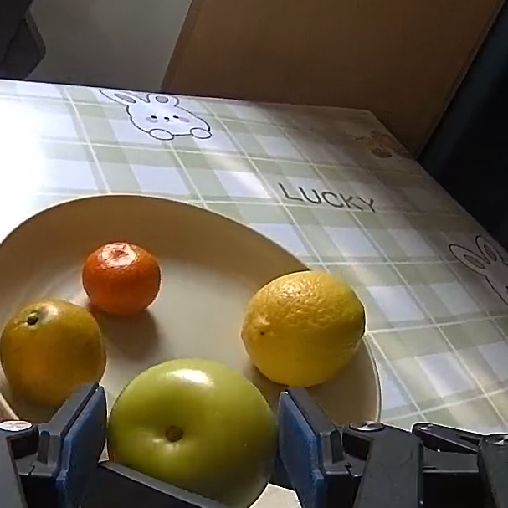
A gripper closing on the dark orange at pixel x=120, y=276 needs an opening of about 3.6 cm.
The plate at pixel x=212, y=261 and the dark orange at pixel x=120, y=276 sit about 8.0 cm from each other.
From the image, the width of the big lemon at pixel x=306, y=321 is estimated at 5.8 cm.
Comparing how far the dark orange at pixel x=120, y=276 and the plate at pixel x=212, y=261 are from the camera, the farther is the plate.
